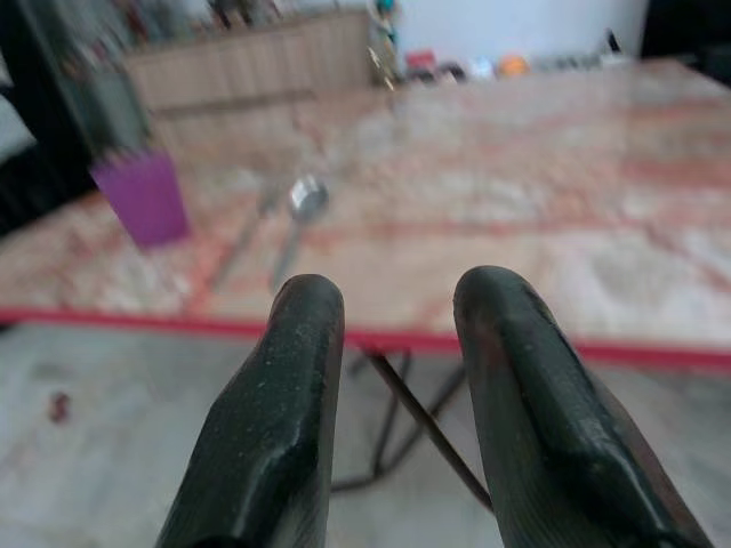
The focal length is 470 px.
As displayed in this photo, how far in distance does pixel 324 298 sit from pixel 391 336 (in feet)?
0.650

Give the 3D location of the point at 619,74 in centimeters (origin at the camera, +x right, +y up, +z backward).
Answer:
(46.9, 37.3, -85.0)

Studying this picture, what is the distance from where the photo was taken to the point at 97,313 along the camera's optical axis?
1.194 feet

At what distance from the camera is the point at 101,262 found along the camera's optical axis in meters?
0.434

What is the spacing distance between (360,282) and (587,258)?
0.159 meters

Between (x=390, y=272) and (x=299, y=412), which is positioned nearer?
(x=299, y=412)

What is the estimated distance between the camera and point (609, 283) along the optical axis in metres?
0.287

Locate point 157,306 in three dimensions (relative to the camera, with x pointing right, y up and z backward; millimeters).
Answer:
(-158, -24, -345)

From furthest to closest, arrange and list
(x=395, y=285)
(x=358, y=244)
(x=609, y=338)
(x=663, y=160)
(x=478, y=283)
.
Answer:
(x=663, y=160)
(x=358, y=244)
(x=395, y=285)
(x=609, y=338)
(x=478, y=283)

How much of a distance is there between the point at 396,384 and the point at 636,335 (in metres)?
0.464

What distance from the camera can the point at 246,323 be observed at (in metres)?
0.318

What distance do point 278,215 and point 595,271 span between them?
29.5 cm

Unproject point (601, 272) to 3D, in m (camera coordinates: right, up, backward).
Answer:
(0.152, 0.001, -0.299)

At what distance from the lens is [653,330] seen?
246mm

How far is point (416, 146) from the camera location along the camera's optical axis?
605 mm

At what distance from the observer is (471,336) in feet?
0.310

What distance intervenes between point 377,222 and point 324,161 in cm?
22.6

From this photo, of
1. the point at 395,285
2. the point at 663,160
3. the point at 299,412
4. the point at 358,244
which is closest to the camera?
the point at 299,412

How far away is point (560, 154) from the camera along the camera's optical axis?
0.507 m

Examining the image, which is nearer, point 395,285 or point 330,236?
point 395,285

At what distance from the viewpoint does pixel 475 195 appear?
436 mm

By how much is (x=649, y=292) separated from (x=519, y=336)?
0.247 metres

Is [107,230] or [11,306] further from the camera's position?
[107,230]
